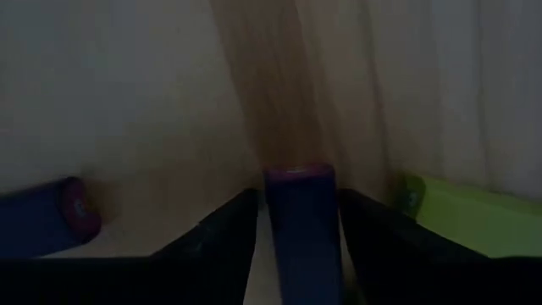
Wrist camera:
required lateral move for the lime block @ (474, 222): right
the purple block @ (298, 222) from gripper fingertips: 0.6 in
